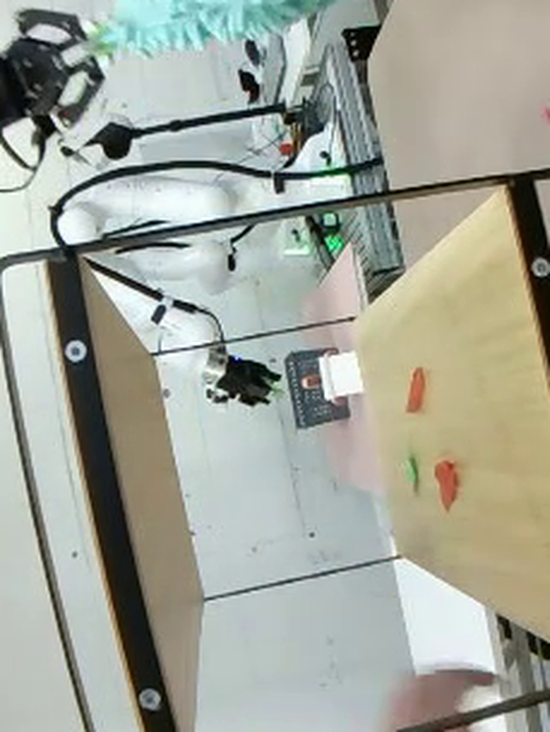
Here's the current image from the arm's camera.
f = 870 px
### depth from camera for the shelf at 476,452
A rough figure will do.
about 0.4 metres

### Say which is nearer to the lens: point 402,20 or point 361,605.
point 402,20

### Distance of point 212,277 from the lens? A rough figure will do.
about 3.0 metres

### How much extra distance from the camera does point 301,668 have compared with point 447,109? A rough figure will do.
about 2.6 metres

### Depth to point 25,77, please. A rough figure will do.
about 0.8 metres

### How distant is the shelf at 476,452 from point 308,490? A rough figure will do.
about 3.2 metres

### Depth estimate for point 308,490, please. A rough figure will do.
about 3.6 metres

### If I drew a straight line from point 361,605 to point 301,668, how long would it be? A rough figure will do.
about 0.4 metres

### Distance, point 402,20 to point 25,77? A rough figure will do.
about 0.4 metres

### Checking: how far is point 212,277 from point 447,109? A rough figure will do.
about 2.2 metres

